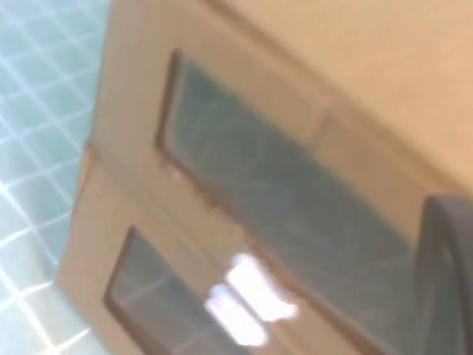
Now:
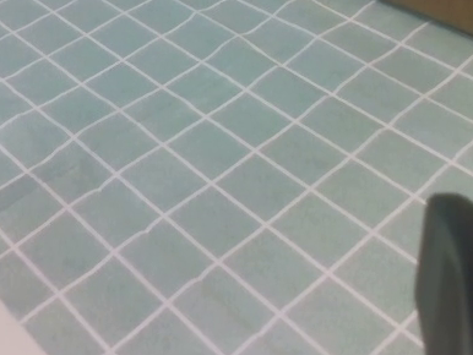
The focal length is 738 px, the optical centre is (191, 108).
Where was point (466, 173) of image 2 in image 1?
out of view
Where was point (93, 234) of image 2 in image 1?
out of view
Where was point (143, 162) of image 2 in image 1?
out of view
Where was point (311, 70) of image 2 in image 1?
out of view
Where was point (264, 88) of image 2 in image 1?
out of view
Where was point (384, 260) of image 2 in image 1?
out of view
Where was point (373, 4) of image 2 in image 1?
out of view
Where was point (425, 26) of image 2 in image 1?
out of view
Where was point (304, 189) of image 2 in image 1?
out of view
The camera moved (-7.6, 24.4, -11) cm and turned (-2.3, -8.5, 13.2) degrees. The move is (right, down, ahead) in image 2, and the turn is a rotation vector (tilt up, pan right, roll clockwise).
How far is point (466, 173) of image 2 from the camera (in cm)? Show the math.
Match in image 1: out of view, so can't triangulate
Depth by eye ≈ 46.5 cm
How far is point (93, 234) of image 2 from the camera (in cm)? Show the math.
Match in image 1: out of view, so can't triangulate
Depth by eye ≈ 44.4 cm
